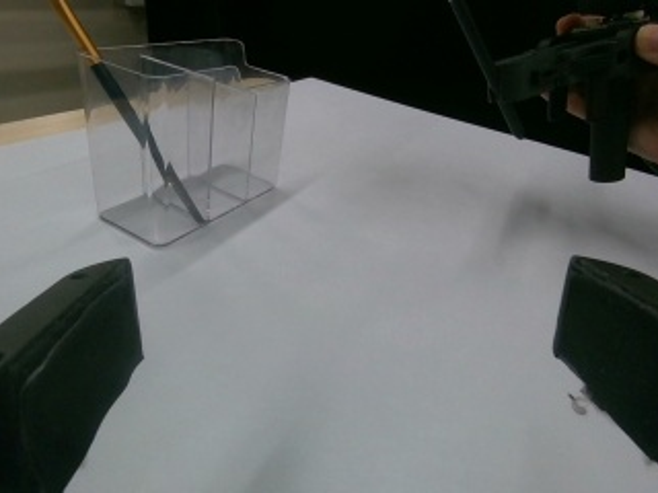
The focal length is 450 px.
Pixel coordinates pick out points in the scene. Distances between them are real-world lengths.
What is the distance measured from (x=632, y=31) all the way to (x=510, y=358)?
210 mm

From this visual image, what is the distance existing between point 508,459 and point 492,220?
22.6 cm

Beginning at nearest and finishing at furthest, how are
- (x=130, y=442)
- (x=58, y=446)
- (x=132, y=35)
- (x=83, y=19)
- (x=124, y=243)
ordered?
(x=58, y=446)
(x=130, y=442)
(x=124, y=243)
(x=83, y=19)
(x=132, y=35)

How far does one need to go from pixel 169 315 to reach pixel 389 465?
4.84 inches

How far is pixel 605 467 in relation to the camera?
192 millimetres

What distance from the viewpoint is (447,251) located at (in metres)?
0.32

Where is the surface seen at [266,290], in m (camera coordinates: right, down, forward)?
(-0.035, 0.025, 0.247)

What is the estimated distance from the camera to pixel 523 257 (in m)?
0.33

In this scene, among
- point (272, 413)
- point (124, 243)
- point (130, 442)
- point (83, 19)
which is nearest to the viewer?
point (130, 442)

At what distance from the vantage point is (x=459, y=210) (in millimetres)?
381

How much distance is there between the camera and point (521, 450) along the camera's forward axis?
7.50 inches

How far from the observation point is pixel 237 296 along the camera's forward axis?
0.24 metres

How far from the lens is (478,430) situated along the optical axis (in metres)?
0.20

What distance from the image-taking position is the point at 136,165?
0.24m

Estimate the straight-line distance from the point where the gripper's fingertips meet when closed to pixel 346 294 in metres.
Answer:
0.15

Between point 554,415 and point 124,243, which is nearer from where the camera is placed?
point 554,415

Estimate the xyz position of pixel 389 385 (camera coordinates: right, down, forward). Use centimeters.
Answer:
(2.8, 6.4, 20.7)

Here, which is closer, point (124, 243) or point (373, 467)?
point (373, 467)

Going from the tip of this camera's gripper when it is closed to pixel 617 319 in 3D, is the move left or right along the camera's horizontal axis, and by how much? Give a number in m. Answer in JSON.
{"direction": "right", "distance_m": 0.043}

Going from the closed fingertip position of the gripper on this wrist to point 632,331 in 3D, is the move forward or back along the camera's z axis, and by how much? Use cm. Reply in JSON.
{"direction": "back", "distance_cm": 4.3}

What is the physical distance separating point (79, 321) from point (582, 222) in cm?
42.4

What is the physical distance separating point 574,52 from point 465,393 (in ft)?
0.70

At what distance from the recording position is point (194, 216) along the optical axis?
0.28 meters

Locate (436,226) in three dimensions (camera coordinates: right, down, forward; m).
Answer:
(0.082, -0.015, 0.349)

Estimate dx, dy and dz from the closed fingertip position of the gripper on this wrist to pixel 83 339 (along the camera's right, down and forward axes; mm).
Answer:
(-42, 7, -46)

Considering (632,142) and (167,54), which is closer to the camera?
(167,54)

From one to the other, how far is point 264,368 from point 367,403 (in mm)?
48
